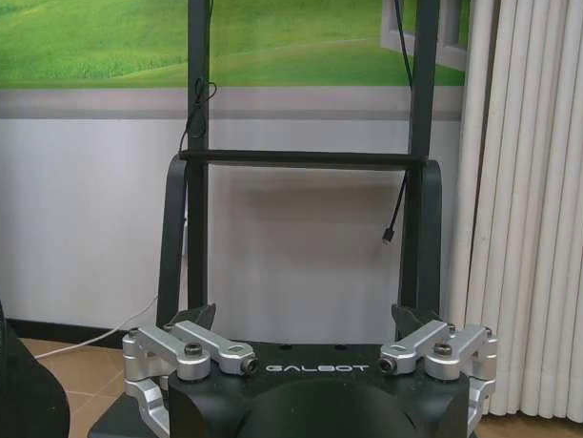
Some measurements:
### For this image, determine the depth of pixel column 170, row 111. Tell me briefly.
Pixel column 170, row 111 is at a depth of 1033 mm.

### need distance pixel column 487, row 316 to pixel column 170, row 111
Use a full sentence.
The segment joining pixel column 487, row 316 and pixel column 170, row 111 has a length of 949 mm.

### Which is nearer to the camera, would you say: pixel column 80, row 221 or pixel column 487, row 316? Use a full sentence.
Pixel column 80, row 221 and pixel column 487, row 316 differ in depth, and the closer of them is pixel column 487, row 316.

